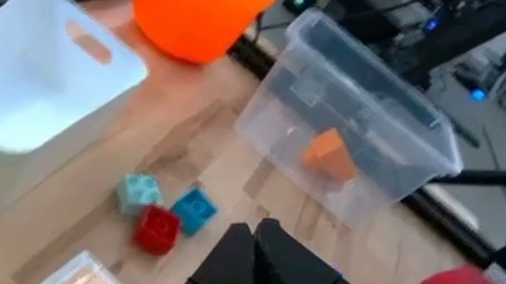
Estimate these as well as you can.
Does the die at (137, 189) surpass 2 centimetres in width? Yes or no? Yes
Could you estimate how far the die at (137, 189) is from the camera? About 15 inches
